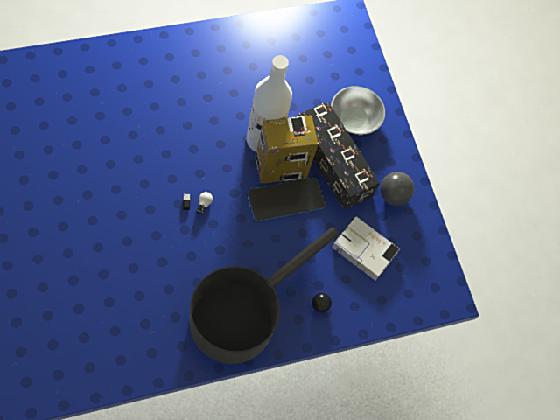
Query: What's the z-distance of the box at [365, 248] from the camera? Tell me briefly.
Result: Maybe 1.80 m.
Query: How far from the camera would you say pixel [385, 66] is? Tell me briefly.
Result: Close to 2.02 m.
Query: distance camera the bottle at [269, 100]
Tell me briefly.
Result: Roughly 1.70 m from the viewpoint.
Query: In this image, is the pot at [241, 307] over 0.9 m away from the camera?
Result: yes
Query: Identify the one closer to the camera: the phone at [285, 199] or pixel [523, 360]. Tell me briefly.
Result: The phone at [285, 199] sits closer.
